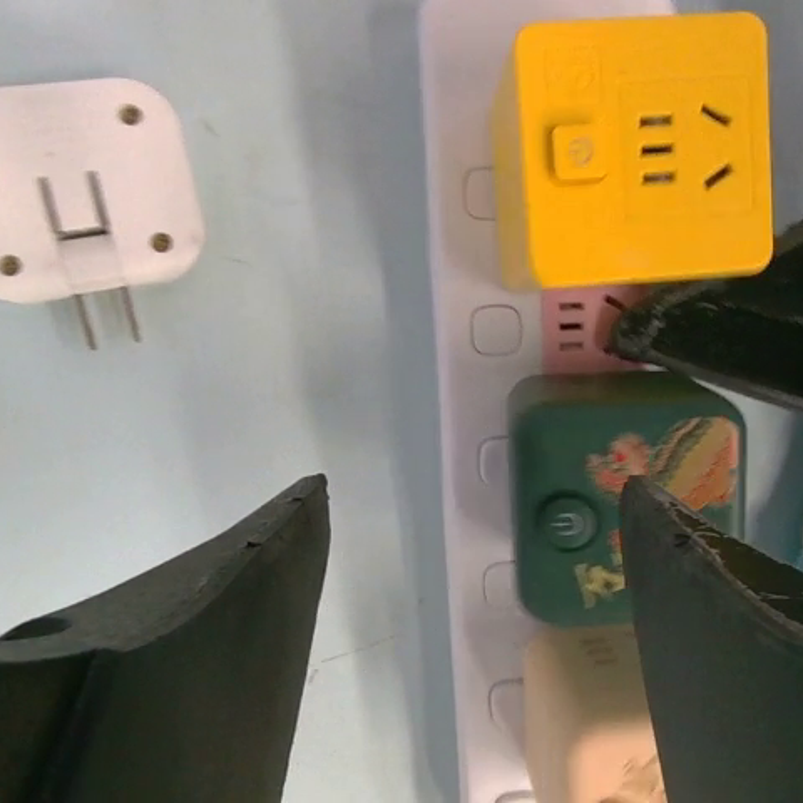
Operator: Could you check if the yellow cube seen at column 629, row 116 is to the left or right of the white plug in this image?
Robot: Right
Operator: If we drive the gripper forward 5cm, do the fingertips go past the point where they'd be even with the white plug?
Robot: No
